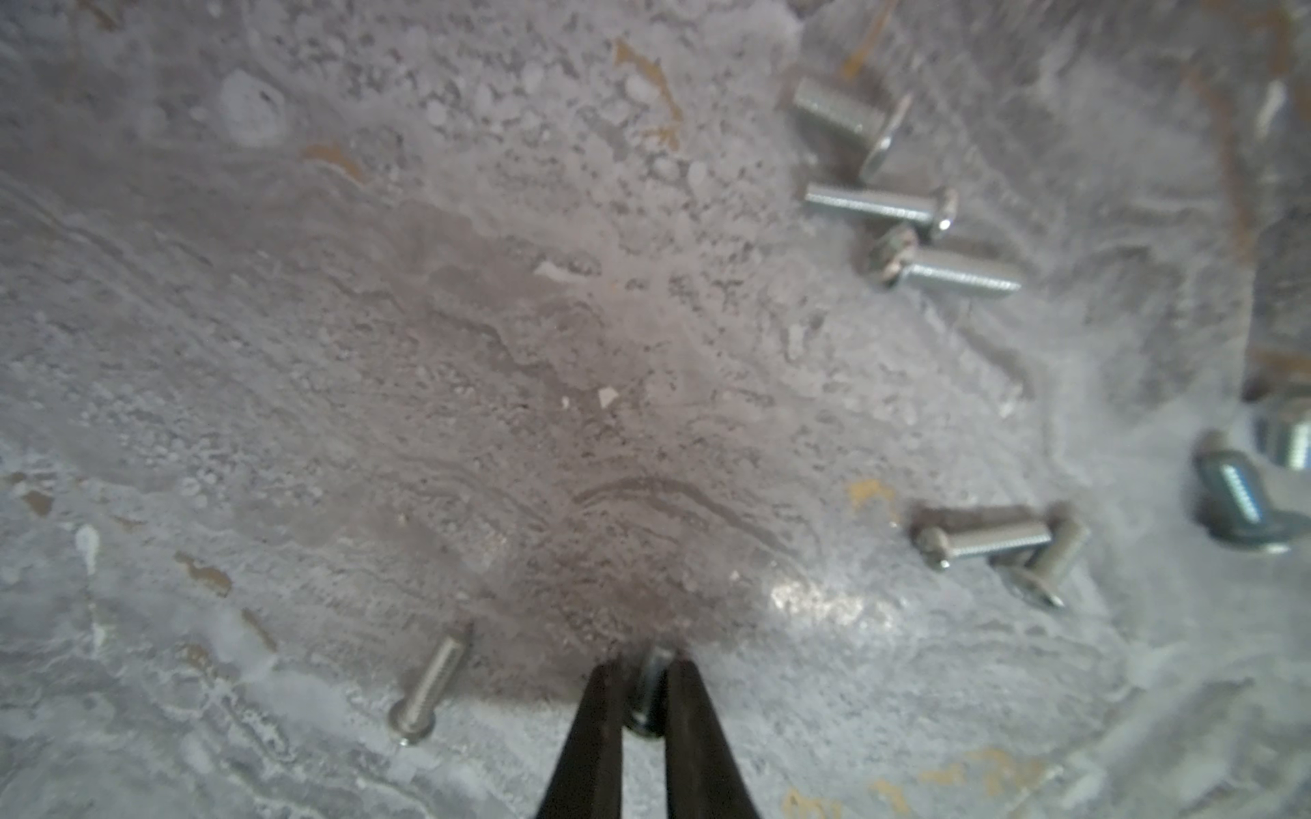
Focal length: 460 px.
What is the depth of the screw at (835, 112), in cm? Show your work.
True size ~ 1.5 cm
Endpoints: (795, 91), (891, 141)
Size in pixels = sqrt((891 - 795)**2 + (141 - 91)**2) = 108 px
Distance = focal length * true size / size in pixels = 460 * 1.5 / 108 = 6.4 cm
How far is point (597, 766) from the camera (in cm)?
6.6
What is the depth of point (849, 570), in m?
0.09
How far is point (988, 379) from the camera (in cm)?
8.0
